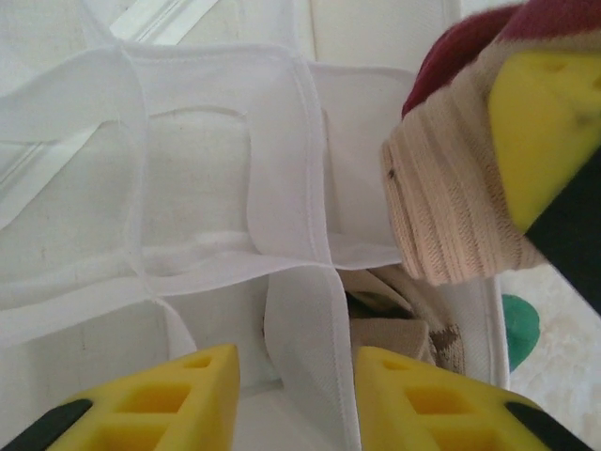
Which of the two, the spot at pixel <450, 124> or the argyle sock near <404, 329>, is further from the camera?
Answer: argyle sock near <404, 329>
Which of the two, the spot at pixel <36, 417> or the spot at pixel <188, 20>, is further from the camera?
Answer: spot at pixel <188, 20>
Which of the two, the spot at pixel <333, 137> or the spot at pixel <93, 207>, is further from the camera?
Answer: spot at pixel <333, 137>
Which of the two, the spot at pixel <485, 108> or the spot at pixel <30, 406>, is further from the camera?
Answer: spot at pixel <30, 406>
